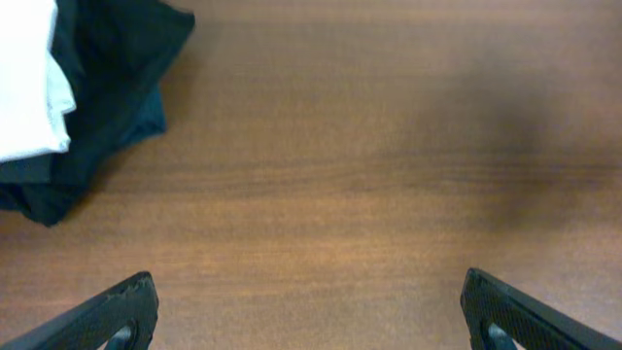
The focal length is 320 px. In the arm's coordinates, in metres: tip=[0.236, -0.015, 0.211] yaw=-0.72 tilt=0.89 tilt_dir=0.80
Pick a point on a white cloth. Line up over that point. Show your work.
White cloth: pixel (35, 88)
Spot straight below the gripper: (297, 309)
Offset right in the picture ≈ -0.221 m
Offset up in the picture ≈ 0.161 m
Picture right, in the arm's axes = (cos(yaw), sin(yaw)) = (cos(-0.72), sin(-0.72)) = (0.752, -0.659)
Picture up, in the arm's axes = (-sin(yaw), cos(yaw)) = (0.659, 0.752)
Move = offset right × picture right + offset up × picture up = -0.221 × (0.752, -0.659) + 0.161 × (0.659, 0.752) = (-0.060, 0.267) m
New position = tip + move = (0.236, -0.015) + (-0.060, 0.267) = (0.176, 0.252) m
Distance to move = √((-0.060)² + 0.267²) = 0.274 m
Lined up already (within 0.02 m)? 0.274 ≥ 0.02, so no
